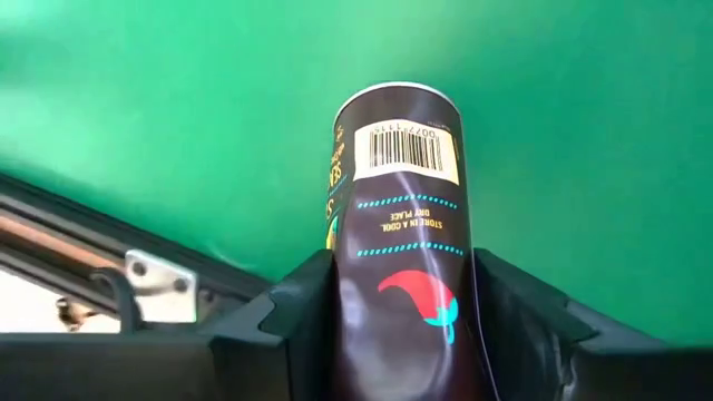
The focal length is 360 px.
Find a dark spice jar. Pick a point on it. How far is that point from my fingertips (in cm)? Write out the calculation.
Where the fingertips would meet: pixel (393, 267), depth ≈ 11.0 cm
Dark spice jar: pixel (397, 202), depth ≈ 9.4 cm
Ahead = object depth − fingertip depth = 9.4 − 11.0 = -1.6 cm
Right of the fingertips ≈ 0.0 cm
Down from the fingertips ≈ -2.0 cm
Total distance = √(ahead² + right² + down²) = √((-1.6)² + 0.0² + (-2.0)²) = 2.6 cm
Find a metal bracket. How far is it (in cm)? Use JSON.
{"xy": [164, 282], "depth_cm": 22.1}
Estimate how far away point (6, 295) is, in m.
0.313
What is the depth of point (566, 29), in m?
0.139
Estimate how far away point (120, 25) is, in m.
0.188
